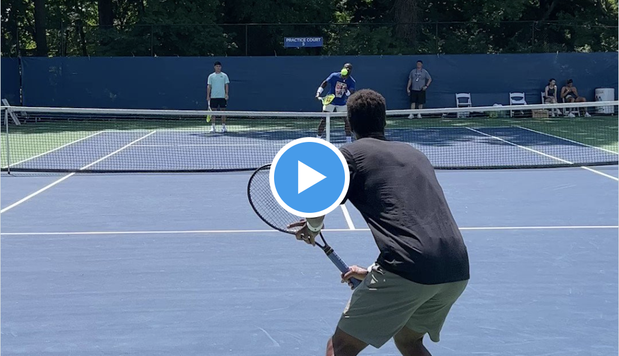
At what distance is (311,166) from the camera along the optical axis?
148 inches

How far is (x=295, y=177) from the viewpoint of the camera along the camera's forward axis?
3.86 metres

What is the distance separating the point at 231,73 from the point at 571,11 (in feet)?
52.2

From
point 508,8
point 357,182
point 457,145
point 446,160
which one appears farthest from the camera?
point 508,8

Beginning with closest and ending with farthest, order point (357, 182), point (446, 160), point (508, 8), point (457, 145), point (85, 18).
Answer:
point (357, 182)
point (446, 160)
point (457, 145)
point (508, 8)
point (85, 18)

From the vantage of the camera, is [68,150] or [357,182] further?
[68,150]

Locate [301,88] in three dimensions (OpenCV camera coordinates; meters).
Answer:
(-0.27, -3.03, 27.03)

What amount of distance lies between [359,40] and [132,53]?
8.29 m

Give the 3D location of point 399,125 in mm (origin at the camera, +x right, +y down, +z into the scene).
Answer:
(2573, -1489, 22984)

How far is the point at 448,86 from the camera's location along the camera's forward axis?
2725 centimetres

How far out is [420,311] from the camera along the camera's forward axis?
12.3 ft

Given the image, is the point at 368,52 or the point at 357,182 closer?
the point at 357,182

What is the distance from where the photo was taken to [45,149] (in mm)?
17219

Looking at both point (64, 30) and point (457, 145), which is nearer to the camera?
point (457, 145)

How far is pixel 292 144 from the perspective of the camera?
3.73 metres

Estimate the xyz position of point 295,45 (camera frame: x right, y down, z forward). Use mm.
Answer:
(-484, -4745, 28734)

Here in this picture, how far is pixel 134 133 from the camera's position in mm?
21047

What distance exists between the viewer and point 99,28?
29172 mm

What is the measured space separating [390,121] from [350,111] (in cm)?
2141

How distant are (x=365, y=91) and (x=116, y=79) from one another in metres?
24.3

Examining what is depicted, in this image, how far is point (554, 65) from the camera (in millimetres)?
27266

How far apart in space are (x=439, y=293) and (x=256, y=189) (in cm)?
164

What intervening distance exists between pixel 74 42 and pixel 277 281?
25551mm
